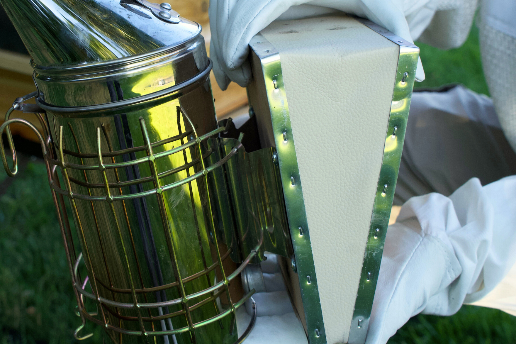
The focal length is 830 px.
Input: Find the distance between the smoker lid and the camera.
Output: That's 0.537 meters.
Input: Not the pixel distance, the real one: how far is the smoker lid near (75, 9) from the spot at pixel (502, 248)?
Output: That's roughly 0.341 meters.
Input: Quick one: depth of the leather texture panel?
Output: The camera is 0.539 meters from the leather texture panel.
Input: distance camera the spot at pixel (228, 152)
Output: 0.562 meters from the camera.
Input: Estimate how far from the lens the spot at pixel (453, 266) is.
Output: Its depth is about 0.583 meters.
